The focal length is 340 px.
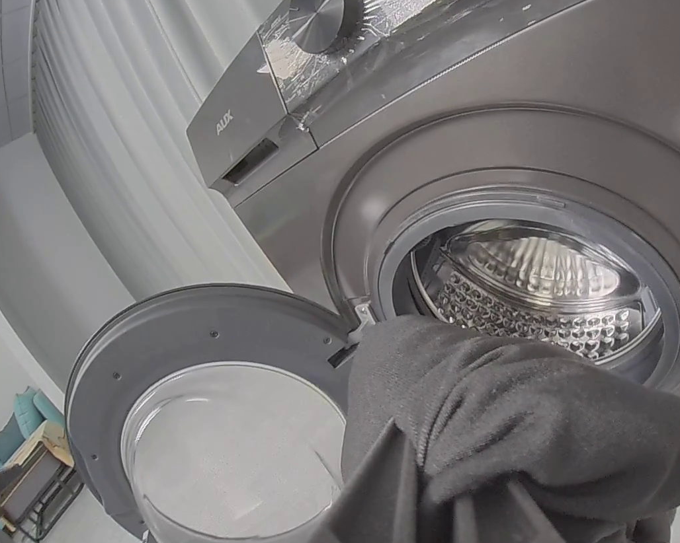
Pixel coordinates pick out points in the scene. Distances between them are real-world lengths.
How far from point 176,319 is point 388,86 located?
32.6cm

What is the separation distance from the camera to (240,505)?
445mm

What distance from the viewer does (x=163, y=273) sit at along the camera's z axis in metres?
2.430

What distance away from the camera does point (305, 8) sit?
213 mm

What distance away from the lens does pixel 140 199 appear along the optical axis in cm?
202.9

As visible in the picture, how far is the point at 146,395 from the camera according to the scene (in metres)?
0.391

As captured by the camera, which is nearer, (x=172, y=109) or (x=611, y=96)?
(x=611, y=96)

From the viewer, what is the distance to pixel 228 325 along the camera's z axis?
39.6 cm

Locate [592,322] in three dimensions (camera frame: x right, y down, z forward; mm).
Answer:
(428, 99, 490)

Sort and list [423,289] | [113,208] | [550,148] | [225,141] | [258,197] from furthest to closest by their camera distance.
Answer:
[113,208], [423,289], [258,197], [225,141], [550,148]

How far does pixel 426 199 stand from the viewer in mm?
284

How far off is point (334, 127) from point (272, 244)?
0.222 m

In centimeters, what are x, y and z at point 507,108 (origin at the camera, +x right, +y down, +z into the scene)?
(10.5, -10.7, 18.8)

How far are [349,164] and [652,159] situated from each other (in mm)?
238

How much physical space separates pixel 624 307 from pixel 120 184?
8.704 ft

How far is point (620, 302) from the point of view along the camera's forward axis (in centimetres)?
47.8

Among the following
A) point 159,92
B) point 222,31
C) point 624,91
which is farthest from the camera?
point 159,92

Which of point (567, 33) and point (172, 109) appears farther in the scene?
point (172, 109)

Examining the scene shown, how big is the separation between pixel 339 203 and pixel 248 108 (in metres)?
0.132

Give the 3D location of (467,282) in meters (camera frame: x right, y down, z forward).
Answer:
(0.251, 0.025, 0.655)

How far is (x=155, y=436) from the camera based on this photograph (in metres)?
0.392

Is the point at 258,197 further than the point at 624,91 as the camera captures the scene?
Yes

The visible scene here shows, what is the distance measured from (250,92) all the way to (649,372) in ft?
1.593
